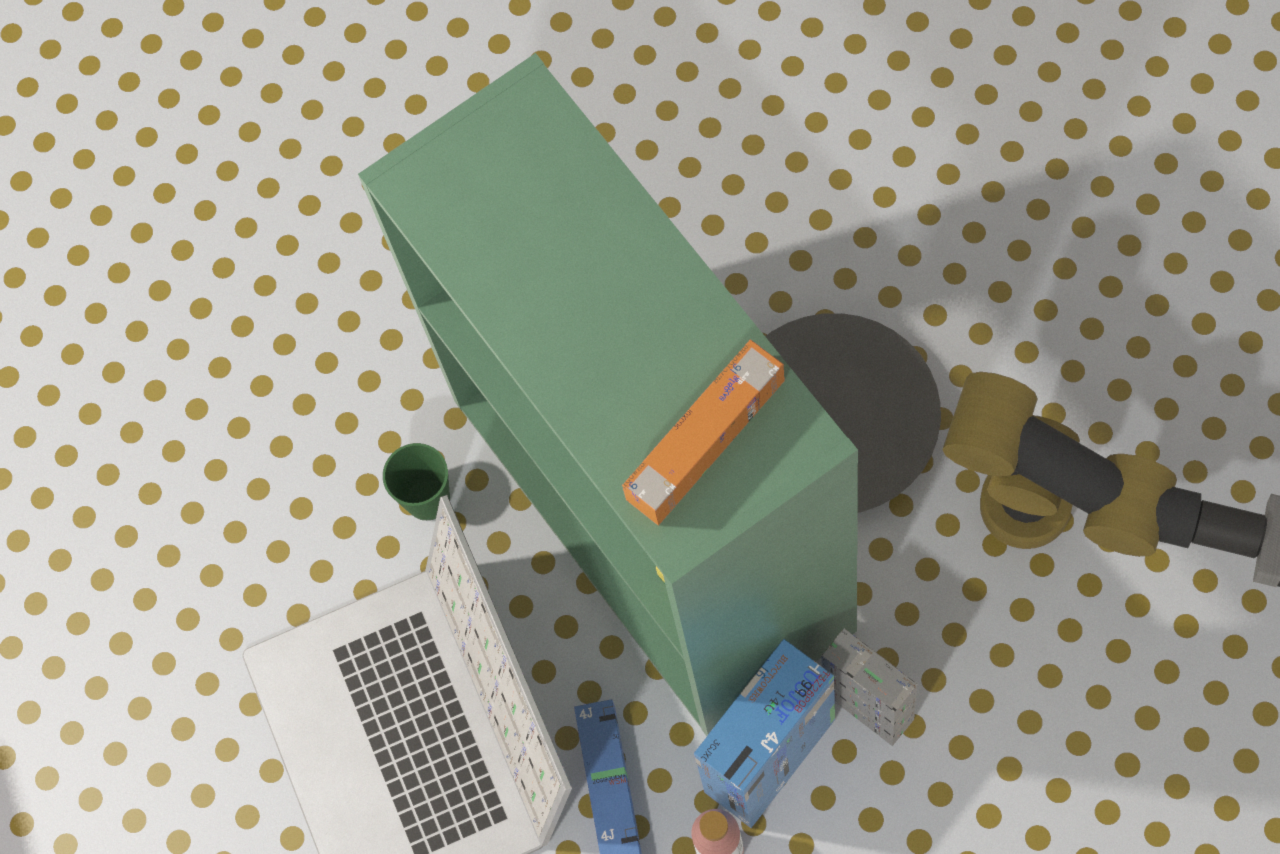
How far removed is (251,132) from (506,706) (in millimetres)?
849

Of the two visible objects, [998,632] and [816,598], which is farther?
[998,632]

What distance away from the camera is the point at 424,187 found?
245.8 cm

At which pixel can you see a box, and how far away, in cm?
(870, 687), 274.3 cm

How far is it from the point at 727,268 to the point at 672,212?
0.10m

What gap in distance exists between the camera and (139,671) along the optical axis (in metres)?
2.99

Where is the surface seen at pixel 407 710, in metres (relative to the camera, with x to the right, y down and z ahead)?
(-0.264, 0.322, 2.935)

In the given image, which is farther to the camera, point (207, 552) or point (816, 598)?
point (207, 552)

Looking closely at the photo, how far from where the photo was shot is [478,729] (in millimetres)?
2922

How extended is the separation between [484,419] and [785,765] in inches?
22.09

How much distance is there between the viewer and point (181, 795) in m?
2.94

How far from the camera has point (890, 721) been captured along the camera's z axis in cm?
278.6

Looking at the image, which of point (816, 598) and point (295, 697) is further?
point (295, 697)

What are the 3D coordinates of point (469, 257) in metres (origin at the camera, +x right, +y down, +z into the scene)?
(-0.160, -0.159, 2.430)

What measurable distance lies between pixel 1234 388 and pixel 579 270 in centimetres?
95.3

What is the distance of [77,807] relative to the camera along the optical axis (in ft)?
9.65

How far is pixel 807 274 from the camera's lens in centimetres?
308.8

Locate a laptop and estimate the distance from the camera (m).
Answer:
(412, 718), 2.932 m

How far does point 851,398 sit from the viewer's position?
3.03 meters
